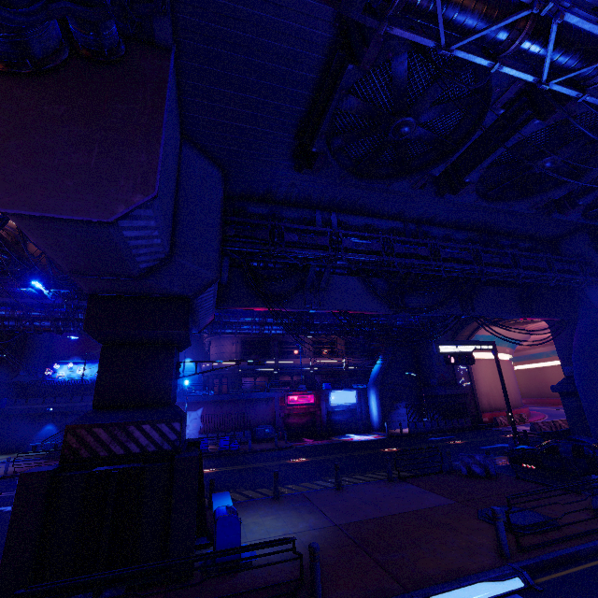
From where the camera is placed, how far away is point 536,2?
481cm

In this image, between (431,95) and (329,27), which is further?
(431,95)

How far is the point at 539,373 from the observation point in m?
63.5

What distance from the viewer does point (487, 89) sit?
8.20 metres

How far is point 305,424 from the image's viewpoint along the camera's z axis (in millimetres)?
33688

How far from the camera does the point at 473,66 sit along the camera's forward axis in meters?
6.93

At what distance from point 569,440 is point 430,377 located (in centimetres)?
2162

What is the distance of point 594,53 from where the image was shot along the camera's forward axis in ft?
19.2

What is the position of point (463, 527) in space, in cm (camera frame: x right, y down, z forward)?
(509, 706, 923)

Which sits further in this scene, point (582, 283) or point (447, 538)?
point (582, 283)

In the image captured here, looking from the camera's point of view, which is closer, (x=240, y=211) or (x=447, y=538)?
(x=447, y=538)

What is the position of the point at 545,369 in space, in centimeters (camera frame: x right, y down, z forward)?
(5126, 1469, 6225)

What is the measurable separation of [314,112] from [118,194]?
19.3 ft

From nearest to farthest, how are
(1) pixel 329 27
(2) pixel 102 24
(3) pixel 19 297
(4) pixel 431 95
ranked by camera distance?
(2) pixel 102 24, (1) pixel 329 27, (4) pixel 431 95, (3) pixel 19 297

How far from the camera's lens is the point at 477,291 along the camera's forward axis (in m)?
18.4

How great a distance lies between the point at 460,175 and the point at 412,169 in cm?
222

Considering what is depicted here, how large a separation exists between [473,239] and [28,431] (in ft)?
144

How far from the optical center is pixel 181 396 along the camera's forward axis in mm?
30969

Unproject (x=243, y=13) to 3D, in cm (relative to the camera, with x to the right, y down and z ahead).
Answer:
(-131, -670, 702)

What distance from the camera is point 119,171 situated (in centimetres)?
596

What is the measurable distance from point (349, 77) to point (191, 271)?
6.85 m

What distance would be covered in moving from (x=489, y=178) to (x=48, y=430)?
43.4 m

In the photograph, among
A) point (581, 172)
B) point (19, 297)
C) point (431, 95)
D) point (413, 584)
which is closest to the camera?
point (413, 584)
